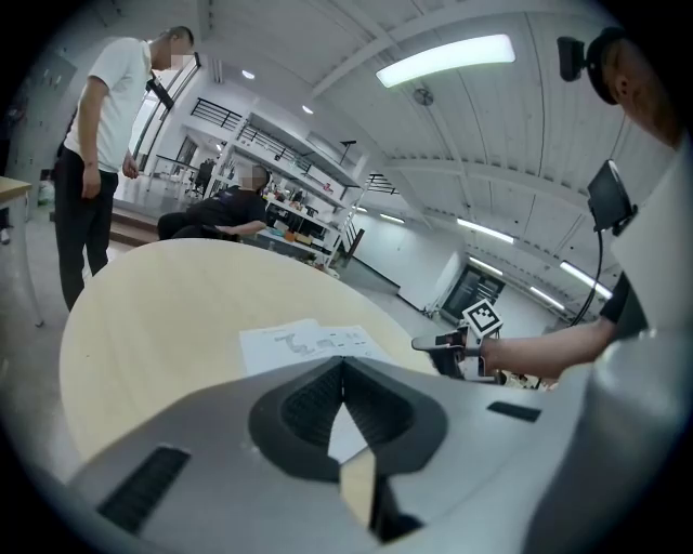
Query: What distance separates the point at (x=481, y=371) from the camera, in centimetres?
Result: 23.5 centimetres
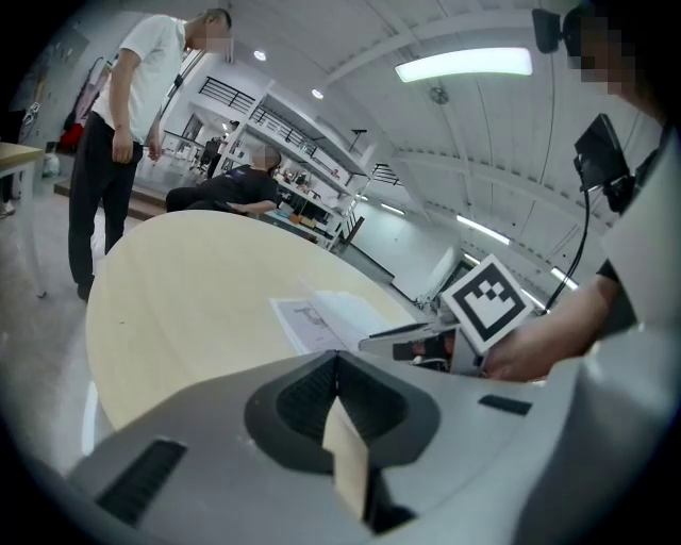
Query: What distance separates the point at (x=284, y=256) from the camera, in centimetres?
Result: 52.3 centimetres
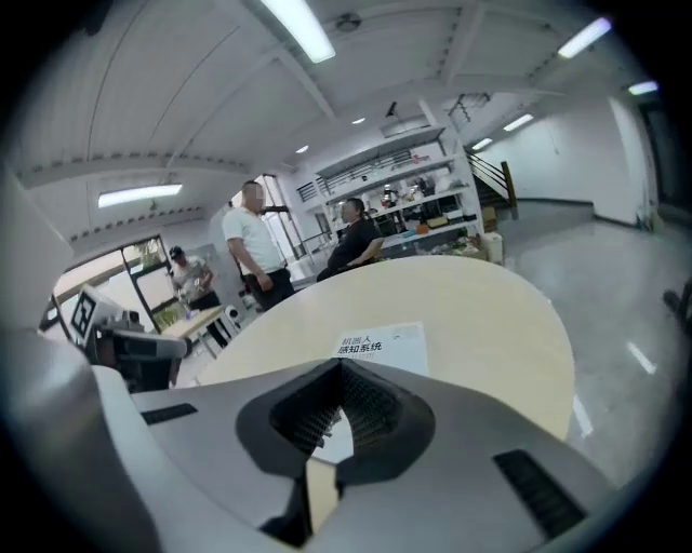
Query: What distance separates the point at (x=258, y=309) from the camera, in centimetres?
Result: 323.8 centimetres
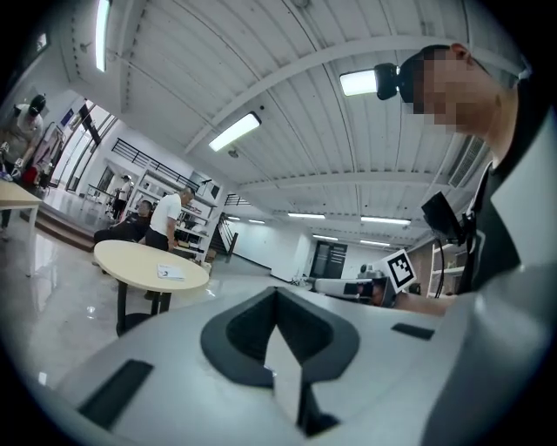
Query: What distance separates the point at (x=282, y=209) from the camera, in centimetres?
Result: 510.6 centimetres
